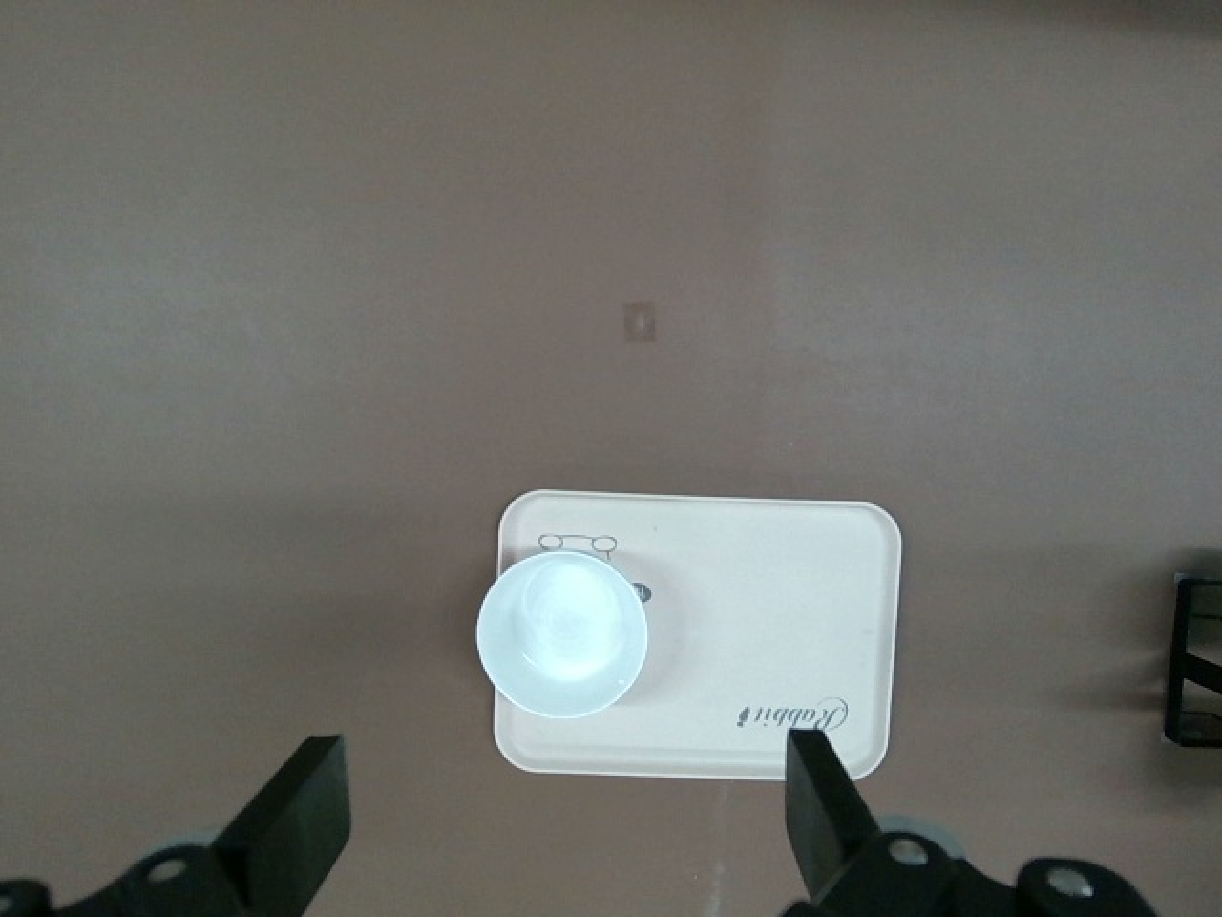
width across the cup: 4.6 inches
